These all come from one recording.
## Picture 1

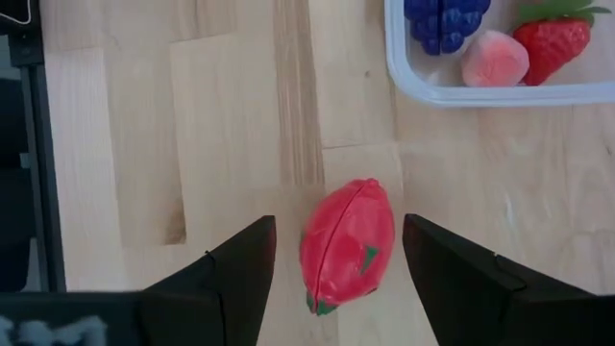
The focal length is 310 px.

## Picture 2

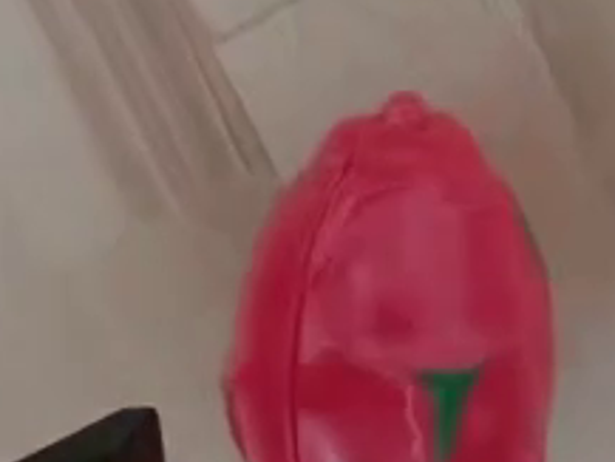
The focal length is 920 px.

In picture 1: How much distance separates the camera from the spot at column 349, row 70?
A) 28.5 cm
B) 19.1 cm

B) 19.1 cm

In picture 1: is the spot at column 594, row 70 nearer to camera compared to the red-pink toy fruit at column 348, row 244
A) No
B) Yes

A) No

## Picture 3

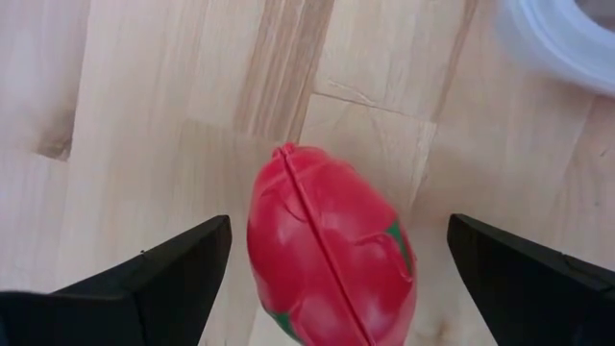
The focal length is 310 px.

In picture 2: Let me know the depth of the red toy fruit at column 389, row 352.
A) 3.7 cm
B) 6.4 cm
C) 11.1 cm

C) 11.1 cm

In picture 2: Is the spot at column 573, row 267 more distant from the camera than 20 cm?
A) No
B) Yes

A) No

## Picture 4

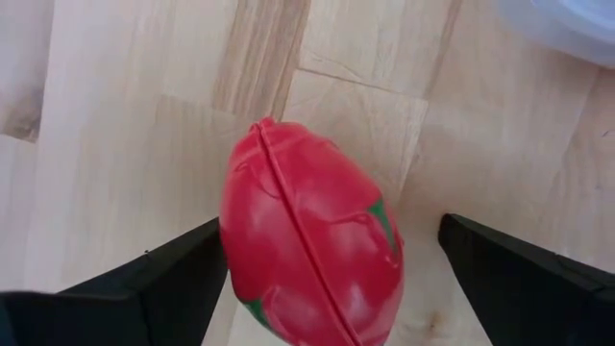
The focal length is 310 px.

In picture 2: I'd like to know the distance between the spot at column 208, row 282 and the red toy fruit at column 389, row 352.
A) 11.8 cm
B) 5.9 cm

B) 5.9 cm

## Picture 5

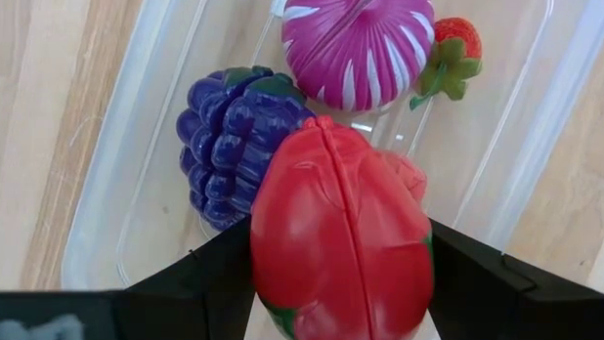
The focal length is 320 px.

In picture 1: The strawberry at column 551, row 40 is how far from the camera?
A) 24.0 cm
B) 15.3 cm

B) 15.3 cm

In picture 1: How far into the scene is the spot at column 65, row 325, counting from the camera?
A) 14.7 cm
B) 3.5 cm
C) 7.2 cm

B) 3.5 cm

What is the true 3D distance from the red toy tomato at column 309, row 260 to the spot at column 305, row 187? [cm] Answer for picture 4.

1.6 cm

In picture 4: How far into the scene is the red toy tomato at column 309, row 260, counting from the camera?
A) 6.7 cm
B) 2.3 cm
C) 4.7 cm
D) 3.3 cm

A) 6.7 cm

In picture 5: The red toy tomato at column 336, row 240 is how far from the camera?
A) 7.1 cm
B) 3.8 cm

A) 7.1 cm

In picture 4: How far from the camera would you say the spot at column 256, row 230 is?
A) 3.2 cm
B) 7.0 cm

B) 7.0 cm

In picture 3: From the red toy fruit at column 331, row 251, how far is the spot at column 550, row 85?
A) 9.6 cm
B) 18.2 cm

A) 9.6 cm

